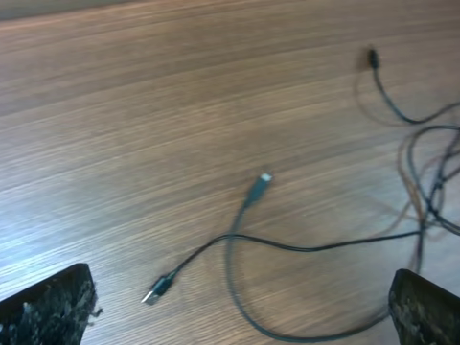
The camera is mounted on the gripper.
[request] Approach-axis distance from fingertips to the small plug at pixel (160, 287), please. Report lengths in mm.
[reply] 139 millimetres from the fingertips.
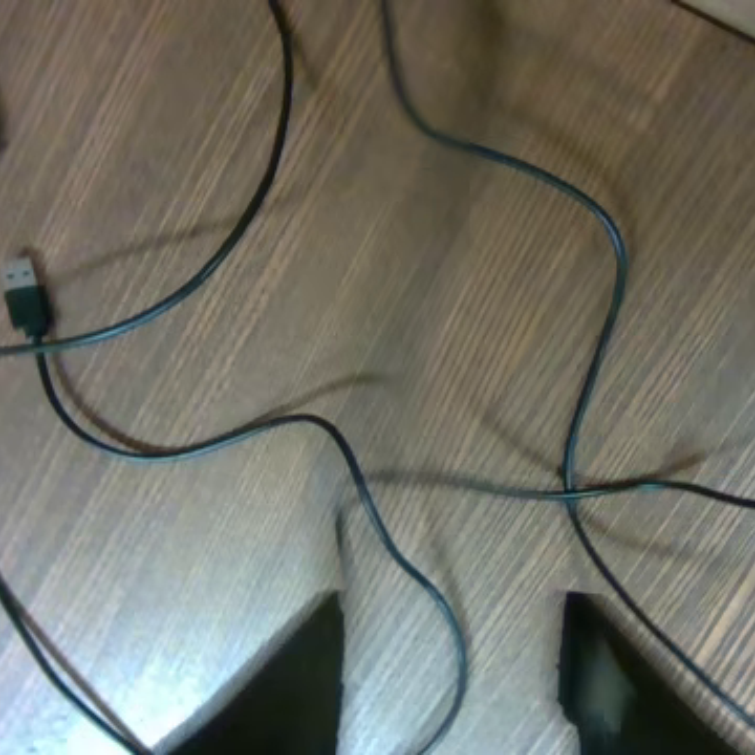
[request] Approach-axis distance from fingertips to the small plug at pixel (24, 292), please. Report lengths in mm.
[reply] 202 millimetres from the fingertips.
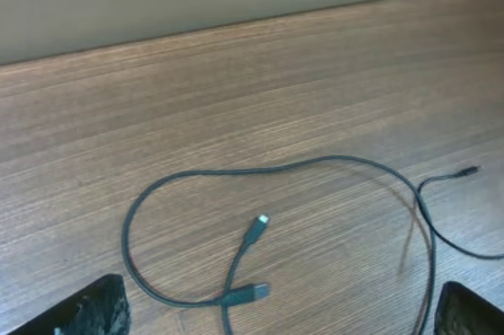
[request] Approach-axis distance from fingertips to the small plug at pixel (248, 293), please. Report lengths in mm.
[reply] 213 millimetres from the fingertips.
